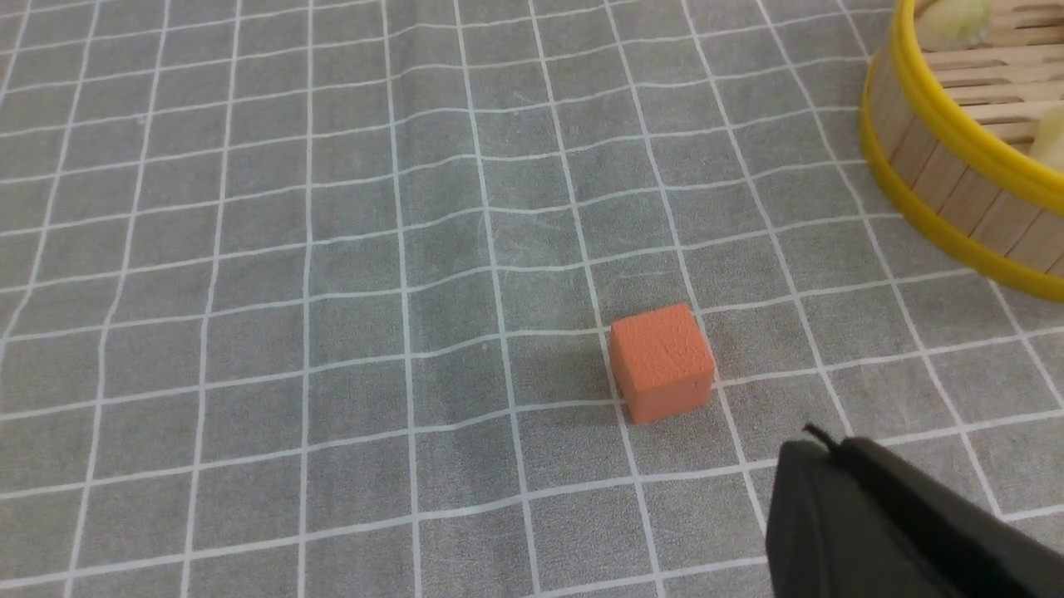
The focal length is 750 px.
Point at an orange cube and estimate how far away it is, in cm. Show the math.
Pixel: (662, 364)
Edge pixels: (648, 312), (677, 414)
Size in the image = sqrt((677 - 648)^2 + (414 - 312)^2) = 106 px
Actual size ≈ 4.7 cm
Distance = focal length * actual size / size in the image = 750 * 4.7 / 106 = 33.3 cm
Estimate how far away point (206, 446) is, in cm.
34.1
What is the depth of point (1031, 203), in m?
0.32
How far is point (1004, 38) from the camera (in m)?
0.42
